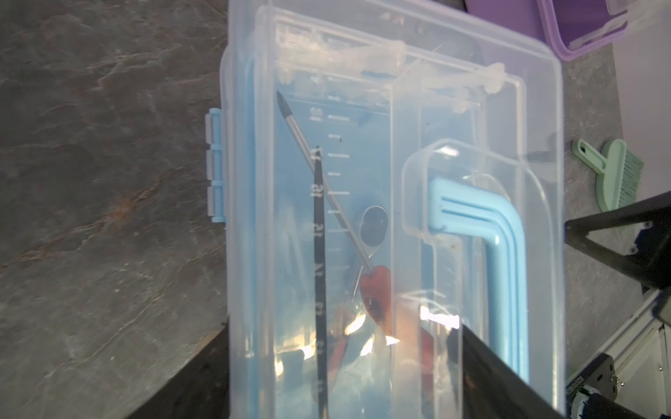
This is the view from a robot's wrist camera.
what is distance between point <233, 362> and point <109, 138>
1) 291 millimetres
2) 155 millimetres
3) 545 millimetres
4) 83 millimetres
2

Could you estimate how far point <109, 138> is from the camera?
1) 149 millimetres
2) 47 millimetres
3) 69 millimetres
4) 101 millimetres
1

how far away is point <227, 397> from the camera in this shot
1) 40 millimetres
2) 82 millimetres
2

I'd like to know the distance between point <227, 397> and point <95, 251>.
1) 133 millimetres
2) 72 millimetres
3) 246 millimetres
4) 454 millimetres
1

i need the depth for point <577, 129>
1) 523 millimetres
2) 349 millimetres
2

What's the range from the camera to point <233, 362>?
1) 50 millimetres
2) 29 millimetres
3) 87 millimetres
3

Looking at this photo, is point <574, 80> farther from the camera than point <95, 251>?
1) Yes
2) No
1

